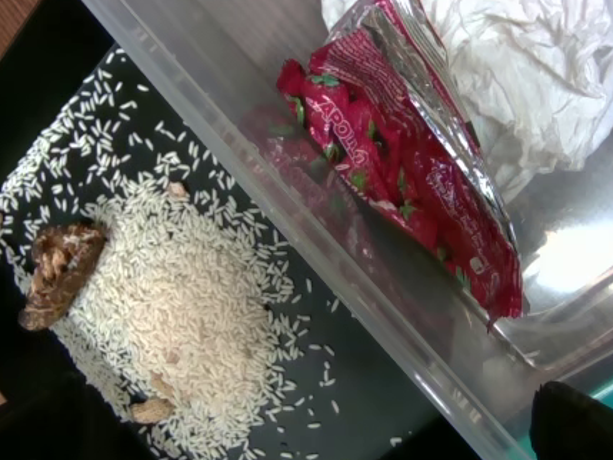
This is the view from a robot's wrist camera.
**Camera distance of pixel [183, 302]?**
23.8cm

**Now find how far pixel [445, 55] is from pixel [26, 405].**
16.3cm

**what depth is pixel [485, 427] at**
11.3cm

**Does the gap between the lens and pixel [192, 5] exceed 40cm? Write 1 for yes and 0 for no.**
0

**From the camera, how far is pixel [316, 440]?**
23.3cm

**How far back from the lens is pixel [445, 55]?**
16.9cm

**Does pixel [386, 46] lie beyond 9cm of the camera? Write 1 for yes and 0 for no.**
1

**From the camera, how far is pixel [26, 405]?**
7.6cm

